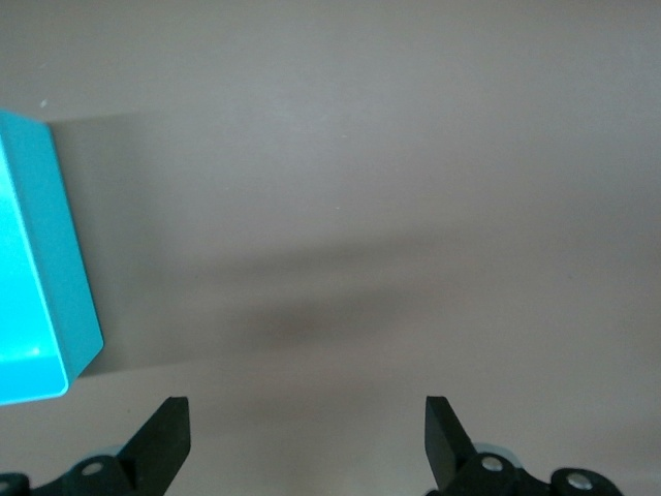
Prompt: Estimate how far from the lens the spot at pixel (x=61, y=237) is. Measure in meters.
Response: 0.485

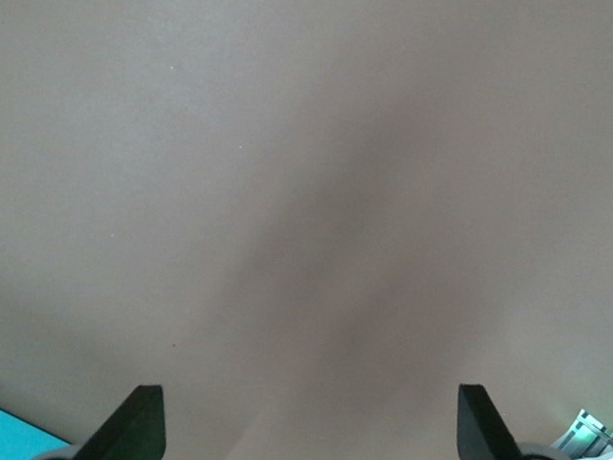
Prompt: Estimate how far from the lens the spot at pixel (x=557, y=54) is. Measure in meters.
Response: 0.490

